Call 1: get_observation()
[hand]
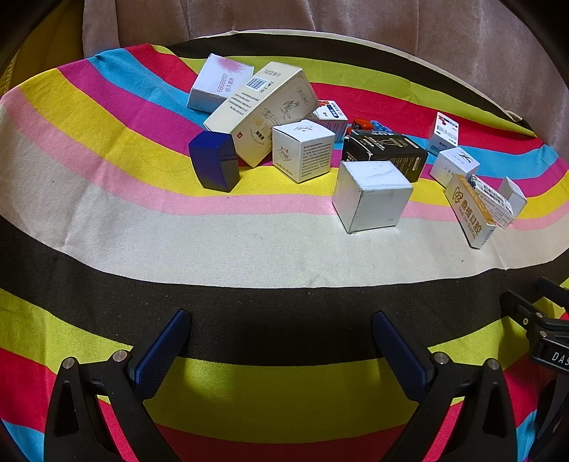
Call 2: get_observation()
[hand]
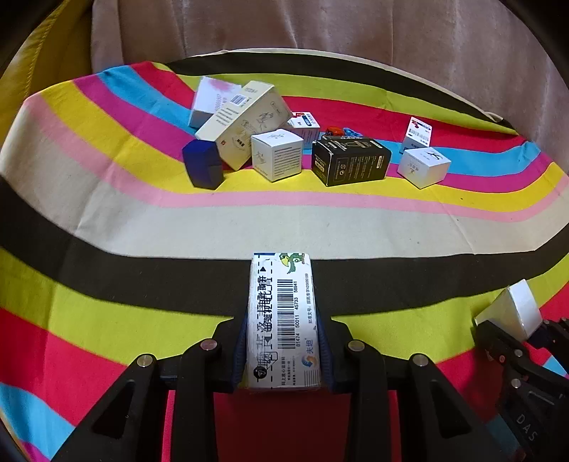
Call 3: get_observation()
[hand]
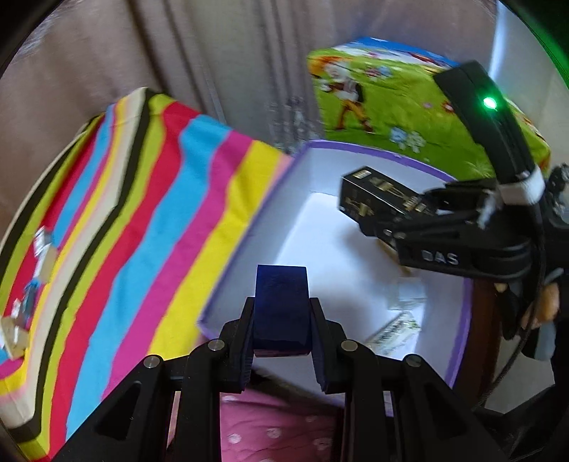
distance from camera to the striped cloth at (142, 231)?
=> 26.2 cm
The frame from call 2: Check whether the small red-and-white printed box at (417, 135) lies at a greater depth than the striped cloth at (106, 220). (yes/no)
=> yes
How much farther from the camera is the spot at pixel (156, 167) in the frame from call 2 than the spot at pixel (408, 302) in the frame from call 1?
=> 8.7 cm
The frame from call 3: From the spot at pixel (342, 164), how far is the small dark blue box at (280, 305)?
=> 27.2 cm
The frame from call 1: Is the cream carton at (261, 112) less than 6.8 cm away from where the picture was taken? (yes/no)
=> no
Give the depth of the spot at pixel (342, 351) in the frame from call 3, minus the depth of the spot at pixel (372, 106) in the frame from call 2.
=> -22.3 cm
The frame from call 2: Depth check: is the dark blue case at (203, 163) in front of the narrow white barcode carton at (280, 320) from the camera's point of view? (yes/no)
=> no
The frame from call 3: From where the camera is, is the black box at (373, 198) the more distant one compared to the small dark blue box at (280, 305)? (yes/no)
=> yes
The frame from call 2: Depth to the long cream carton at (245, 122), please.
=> 19.8 cm
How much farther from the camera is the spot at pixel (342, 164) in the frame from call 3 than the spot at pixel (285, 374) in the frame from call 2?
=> 23.1 cm
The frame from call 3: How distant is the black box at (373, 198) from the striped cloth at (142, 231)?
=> 28.7 cm
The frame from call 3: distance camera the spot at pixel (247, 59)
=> 60.3 cm
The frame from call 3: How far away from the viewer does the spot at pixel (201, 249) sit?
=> 23.3 cm
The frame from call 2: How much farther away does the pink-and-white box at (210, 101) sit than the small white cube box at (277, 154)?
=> 3.4 cm
